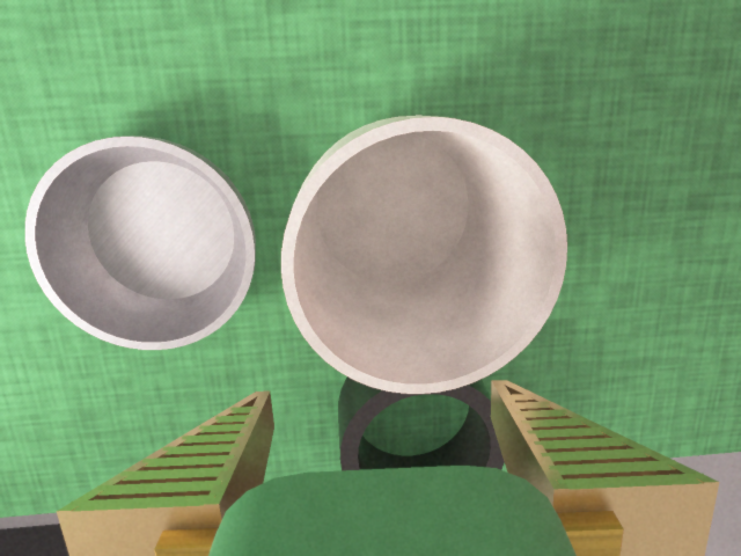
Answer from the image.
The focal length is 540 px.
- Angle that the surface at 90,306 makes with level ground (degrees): 80
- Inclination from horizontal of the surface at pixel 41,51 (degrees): 0
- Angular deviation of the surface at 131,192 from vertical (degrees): 90
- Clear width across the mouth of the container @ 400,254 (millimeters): 101
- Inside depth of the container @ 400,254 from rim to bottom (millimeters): 105
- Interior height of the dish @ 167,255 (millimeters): 34
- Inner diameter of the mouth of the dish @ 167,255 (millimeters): 100
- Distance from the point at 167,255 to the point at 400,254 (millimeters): 132
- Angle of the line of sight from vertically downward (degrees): 19
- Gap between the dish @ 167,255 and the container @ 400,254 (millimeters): 23
